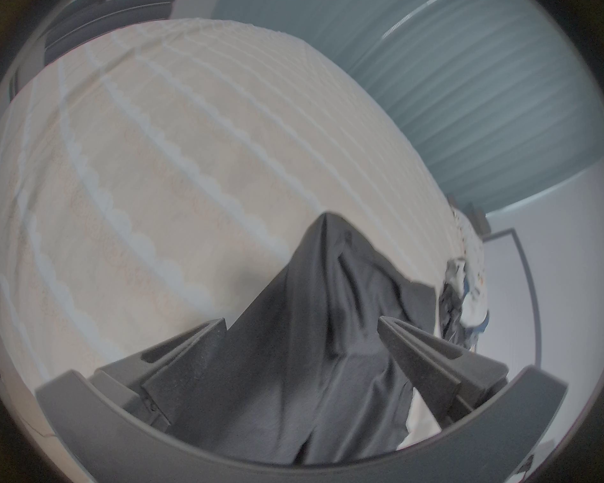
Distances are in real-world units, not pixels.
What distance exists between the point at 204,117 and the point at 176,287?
0.18 meters

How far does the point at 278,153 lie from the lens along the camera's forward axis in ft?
0.61

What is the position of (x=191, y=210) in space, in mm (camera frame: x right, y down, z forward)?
(-88, -24, 116)

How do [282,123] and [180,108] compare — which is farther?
[282,123]

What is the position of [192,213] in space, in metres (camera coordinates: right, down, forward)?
(-0.087, -0.022, 0.116)

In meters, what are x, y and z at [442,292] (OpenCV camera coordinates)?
(0.401, 0.144, 0.373)

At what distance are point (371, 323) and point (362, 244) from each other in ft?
0.32

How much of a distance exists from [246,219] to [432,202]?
2.540ft

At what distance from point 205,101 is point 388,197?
353mm

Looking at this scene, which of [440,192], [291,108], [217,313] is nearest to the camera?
[217,313]

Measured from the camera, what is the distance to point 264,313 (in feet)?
0.39

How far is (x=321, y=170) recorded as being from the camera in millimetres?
219

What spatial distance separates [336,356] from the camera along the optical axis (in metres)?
0.14

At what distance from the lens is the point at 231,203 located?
137 mm

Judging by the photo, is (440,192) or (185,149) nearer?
(185,149)

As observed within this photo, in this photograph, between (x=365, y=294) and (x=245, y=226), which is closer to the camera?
(x=245, y=226)

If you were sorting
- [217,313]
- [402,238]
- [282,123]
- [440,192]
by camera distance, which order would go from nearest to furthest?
[217,313] → [282,123] → [402,238] → [440,192]

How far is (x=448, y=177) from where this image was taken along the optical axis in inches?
41.63

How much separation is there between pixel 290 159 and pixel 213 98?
0.443ft

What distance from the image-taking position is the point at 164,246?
3.89 inches

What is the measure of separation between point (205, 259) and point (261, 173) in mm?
103

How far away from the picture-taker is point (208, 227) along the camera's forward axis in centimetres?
12.1

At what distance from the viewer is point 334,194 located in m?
0.22
